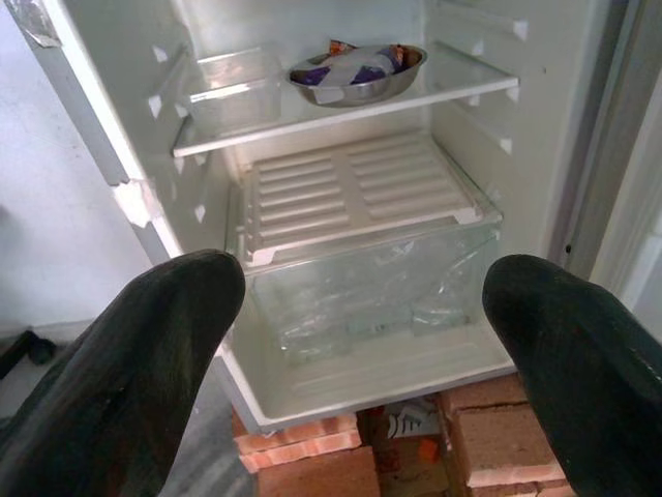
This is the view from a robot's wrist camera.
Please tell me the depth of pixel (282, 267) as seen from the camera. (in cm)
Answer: 53.3cm.
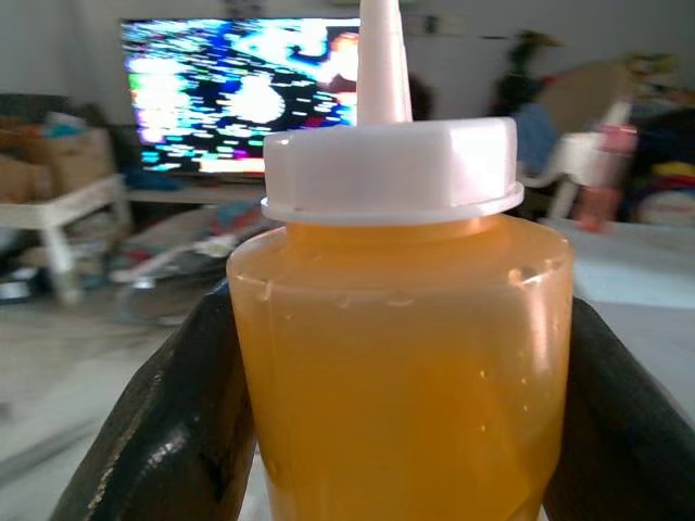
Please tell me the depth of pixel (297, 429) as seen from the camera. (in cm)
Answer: 6.2cm.
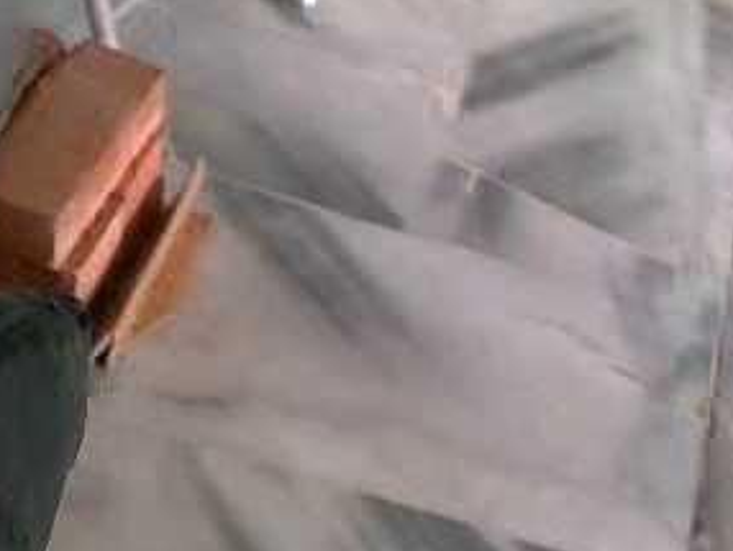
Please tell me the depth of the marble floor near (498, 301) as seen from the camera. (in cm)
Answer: 107.6cm.
